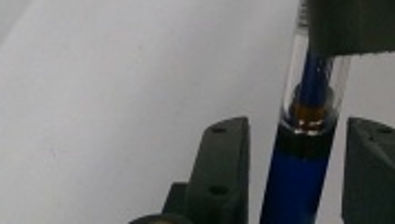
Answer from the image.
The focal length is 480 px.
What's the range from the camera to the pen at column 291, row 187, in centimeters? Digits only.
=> 9.1
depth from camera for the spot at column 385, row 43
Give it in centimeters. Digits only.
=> 6.5
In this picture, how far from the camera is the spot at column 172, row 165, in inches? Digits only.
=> 8.8
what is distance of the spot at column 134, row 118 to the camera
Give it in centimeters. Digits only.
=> 23.3
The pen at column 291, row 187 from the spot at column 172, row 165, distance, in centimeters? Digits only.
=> 13.5
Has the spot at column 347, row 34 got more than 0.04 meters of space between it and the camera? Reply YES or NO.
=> YES.
